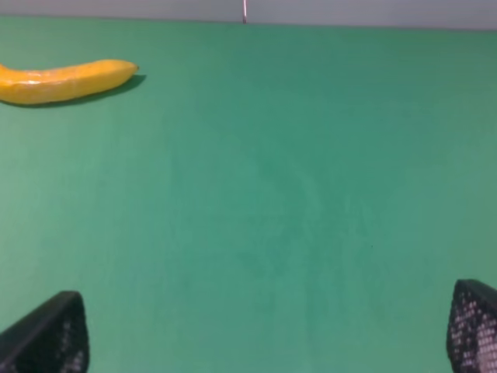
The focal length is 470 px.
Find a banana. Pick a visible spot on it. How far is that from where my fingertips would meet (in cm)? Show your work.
Where the fingertips would meet: pixel (264, 309), depth ≈ 12.0 cm
Banana: pixel (23, 87), depth ≈ 53.2 cm
Forward = object depth − fingertip depth = 53.2 − 12.0 = 41.2 cm
Right of the fingertips ≈ -25.5 cm
Down from the fingertips ≈ -14.5 cm
Straight-line distance = √(forward² + right² + down²) = √(41.2² + (-25.5)² + (-14.5)²) = 50.6 cm
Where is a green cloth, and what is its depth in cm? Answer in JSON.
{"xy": [275, 206], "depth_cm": 44.6}
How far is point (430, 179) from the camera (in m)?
0.463
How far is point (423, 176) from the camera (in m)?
0.466
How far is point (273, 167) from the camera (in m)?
0.480
